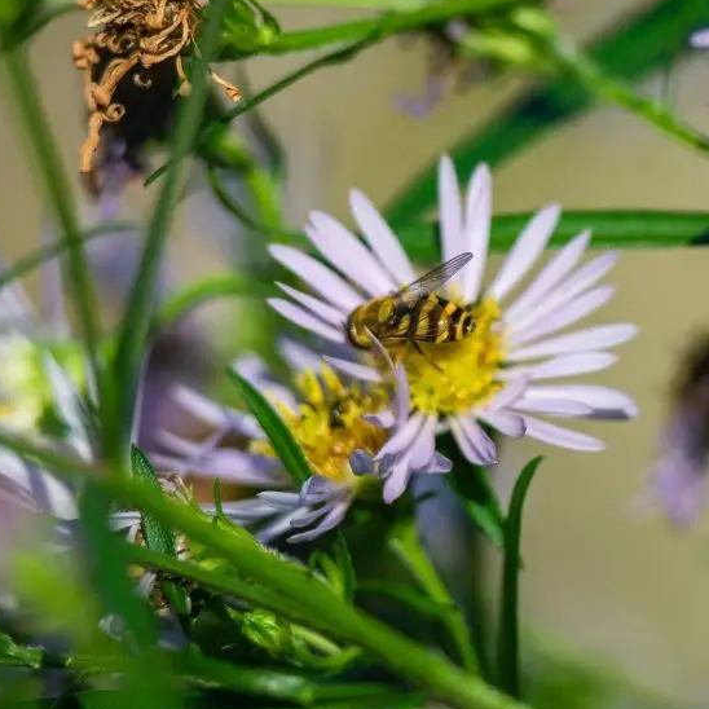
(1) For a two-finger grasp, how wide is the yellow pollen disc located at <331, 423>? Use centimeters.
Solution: ~1.0 centimeters
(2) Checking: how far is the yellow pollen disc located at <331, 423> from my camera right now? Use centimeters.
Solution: ~16.6 centimeters
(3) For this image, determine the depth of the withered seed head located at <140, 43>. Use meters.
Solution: ~0.155 meters
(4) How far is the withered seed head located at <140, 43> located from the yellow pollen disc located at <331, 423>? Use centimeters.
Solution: ~3.1 centimeters
